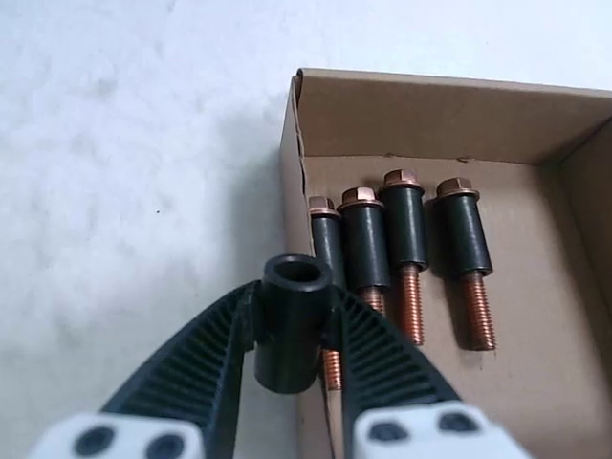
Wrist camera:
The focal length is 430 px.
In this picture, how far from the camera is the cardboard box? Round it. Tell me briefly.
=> 19 cm or so.
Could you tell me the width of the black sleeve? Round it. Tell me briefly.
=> Roughly 2 cm.
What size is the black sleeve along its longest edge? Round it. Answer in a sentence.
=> My estimate is 4 cm.
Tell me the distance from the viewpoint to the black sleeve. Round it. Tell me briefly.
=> Maybe 12 cm.
